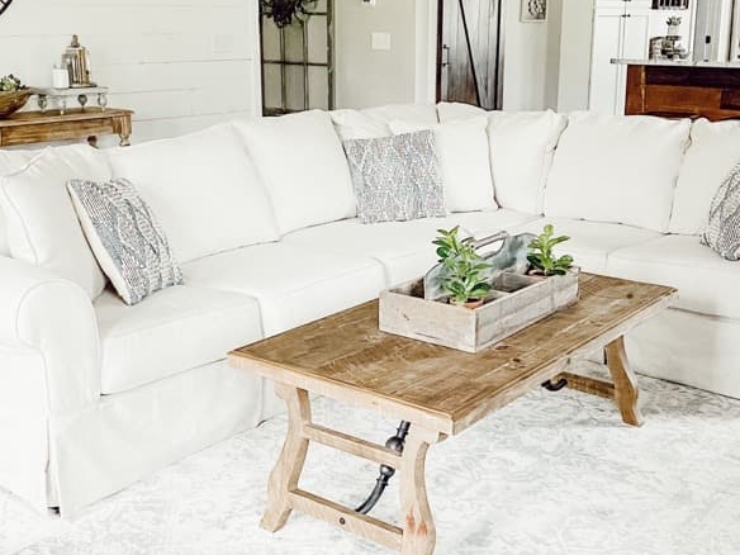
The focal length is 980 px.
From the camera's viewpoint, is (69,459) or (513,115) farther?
(513,115)

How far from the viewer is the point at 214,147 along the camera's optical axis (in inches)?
145

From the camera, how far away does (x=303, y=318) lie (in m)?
3.23

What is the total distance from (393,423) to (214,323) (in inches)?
28.2

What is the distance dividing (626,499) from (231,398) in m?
1.22

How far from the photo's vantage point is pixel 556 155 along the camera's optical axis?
439 cm

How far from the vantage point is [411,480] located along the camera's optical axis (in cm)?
232

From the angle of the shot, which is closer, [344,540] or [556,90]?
[344,540]

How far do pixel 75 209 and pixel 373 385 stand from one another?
1.24m

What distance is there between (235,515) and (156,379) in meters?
0.46

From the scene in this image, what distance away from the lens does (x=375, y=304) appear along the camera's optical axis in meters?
2.92

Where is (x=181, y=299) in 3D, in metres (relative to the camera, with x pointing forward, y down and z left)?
(3.03, 0.07, 0.58)

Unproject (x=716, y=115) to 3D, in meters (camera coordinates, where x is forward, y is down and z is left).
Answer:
(6.00, -1.00, -2.14)

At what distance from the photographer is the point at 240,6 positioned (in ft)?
21.1

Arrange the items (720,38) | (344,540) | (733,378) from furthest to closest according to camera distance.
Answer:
(720,38)
(733,378)
(344,540)

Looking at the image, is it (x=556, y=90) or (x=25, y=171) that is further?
(x=556, y=90)

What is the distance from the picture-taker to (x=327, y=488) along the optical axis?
283cm

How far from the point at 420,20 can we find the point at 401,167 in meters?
3.06

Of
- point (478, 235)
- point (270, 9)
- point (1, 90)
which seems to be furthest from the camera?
point (270, 9)

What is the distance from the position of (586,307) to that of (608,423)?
52 cm

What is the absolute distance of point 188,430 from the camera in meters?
2.97

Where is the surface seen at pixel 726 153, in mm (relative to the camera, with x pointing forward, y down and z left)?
(3901, -496, -1431)

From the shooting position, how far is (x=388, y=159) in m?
4.18
